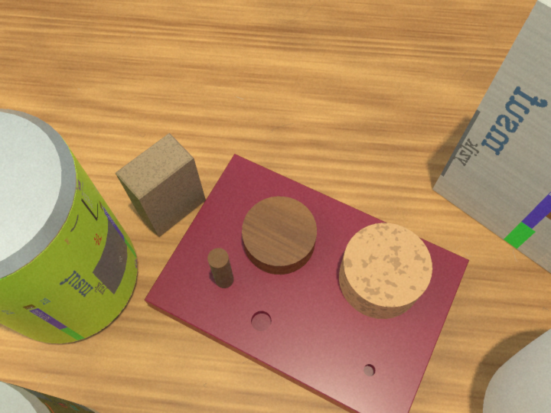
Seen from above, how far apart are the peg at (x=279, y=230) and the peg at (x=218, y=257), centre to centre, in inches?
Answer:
1.4 inches
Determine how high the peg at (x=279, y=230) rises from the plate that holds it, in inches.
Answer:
0.6 inches
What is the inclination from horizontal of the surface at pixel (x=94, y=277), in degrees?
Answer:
90 degrees
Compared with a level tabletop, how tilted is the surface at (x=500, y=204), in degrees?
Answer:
90 degrees
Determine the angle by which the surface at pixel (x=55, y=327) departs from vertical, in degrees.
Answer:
0 degrees
